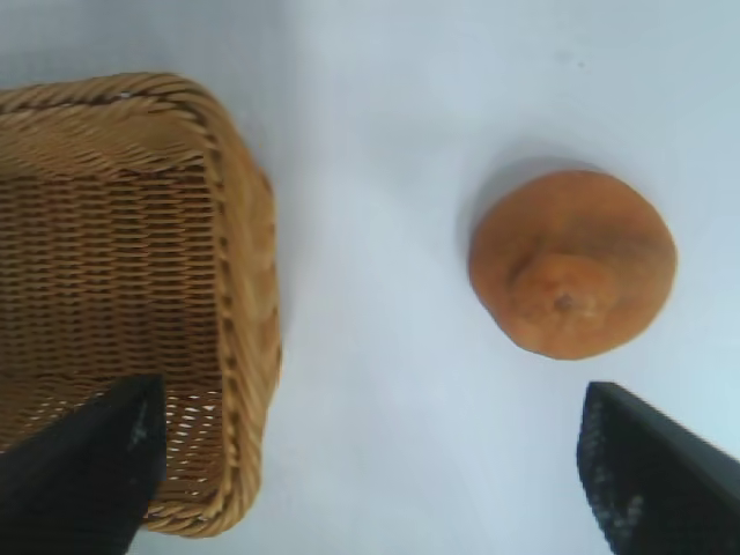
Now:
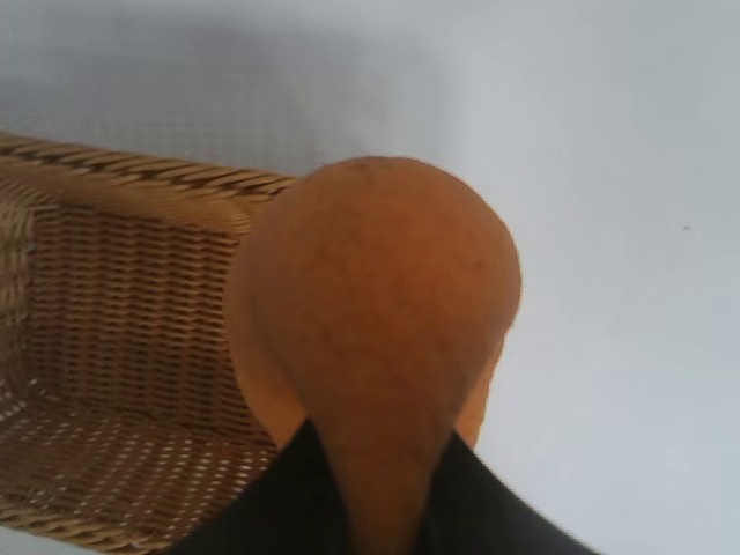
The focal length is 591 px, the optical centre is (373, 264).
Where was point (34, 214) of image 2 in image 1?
out of view
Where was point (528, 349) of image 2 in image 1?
[414, 229]
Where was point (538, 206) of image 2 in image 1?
[392, 72]
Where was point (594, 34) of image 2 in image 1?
out of view
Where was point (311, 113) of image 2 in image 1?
[146, 32]
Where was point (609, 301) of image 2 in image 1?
[487, 158]
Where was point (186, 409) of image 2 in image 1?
[101, 360]
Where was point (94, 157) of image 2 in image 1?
out of view
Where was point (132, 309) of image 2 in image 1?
[28, 272]
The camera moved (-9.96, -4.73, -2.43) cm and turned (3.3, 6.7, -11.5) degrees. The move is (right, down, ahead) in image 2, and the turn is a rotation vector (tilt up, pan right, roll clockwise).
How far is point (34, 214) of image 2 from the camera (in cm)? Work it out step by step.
Same point in image 1: out of view, so can't triangulate
Estimated depth ≈ 35.5 cm
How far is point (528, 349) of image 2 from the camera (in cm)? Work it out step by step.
Same point in image 1: (414, 229)
Lens distortion: small
Corrected for the turn = (414, 229) rotated by (-3.3, -6.7, 11.5) degrees = (348, 265)
Shift in x = 348 − 528 = -180 px
Pixels from centre = 348 − 373 = -25 px
Depth = (focal length × move right − pixels from centre × move ahead) ÷ shift = (591 × (-9.96) − (-25) × (-2.43)) ÷ (-180) = (-5886.36 − 60.75) ÷ (-180) = -5947.11 ÷ (-180) = 33.0 cm
